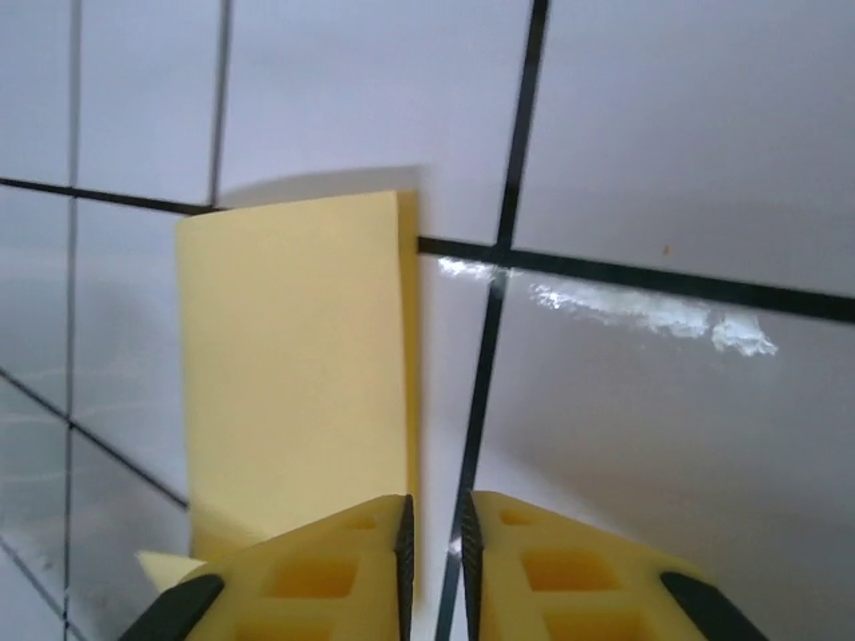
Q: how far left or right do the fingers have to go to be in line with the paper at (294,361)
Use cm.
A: 3.8 centimeters to the left.
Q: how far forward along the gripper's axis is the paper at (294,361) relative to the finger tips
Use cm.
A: 5.5 centimeters.
